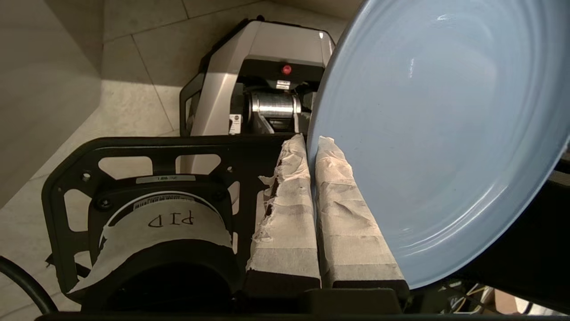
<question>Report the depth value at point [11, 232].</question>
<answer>96.7 cm from the camera.</answer>
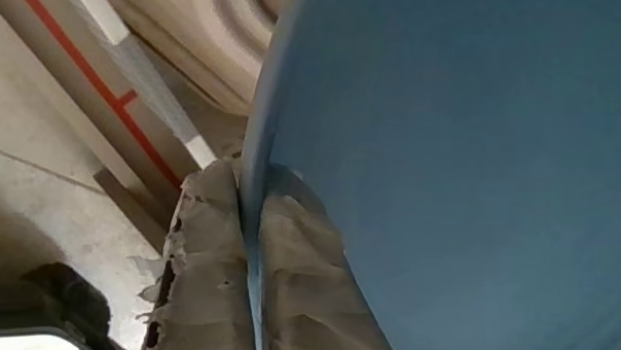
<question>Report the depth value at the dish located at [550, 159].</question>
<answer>21.1 cm from the camera.</answer>
